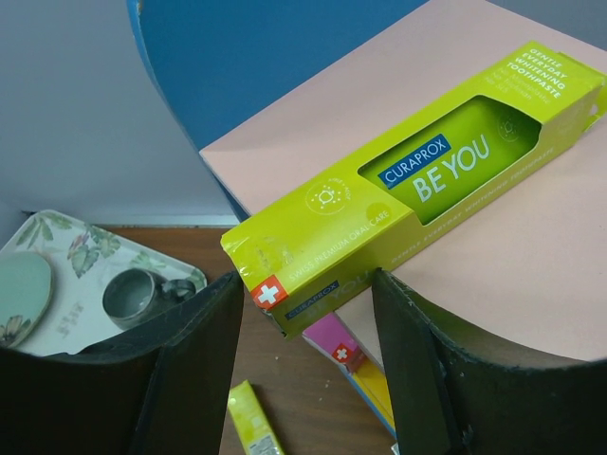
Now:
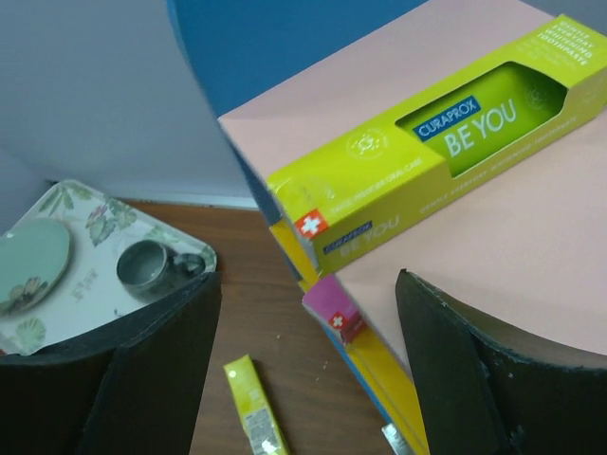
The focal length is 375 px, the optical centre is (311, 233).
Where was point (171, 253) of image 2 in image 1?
[159, 280]
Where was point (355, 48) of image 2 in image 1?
[338, 67]
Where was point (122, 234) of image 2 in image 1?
[106, 263]
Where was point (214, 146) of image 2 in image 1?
[196, 166]
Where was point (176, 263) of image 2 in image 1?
[165, 290]
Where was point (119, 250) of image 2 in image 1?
[104, 281]
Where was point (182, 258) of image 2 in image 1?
[171, 284]
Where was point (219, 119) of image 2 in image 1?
[201, 152]
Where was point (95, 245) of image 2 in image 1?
[78, 277]
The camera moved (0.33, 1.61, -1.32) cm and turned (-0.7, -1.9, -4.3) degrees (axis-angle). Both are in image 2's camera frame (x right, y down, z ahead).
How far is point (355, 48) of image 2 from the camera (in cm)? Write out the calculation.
Same point in image 1: (338, 67)
Lens distortion: small
With the camera's turn undone = (338, 67) rotated by (0.7, 1.9, 4.3) degrees = (363, 64)
Shift in y = 64 - 48 = 16 px
Pixels from centre = 64 - 233 = -169 px
Depth = (focal length * move down - pixels from centre * move ahead) / shift = (375 * 1.61 - (-169) * (-1.32)) / 16 = (603.75 - 223.08) / 16 = 380.67 / 16 = 23.8 cm
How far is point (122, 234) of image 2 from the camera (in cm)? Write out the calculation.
Same point in image 1: (106, 263)
Lens distortion: small
With the camera's turn undone = (106, 263) rotated by (0.7, 1.9, 4.3) degrees = (121, 243)
Shift in y = 243 - 234 = 9 px, too small to triangulate
Estimated depth ~ 69.6 cm
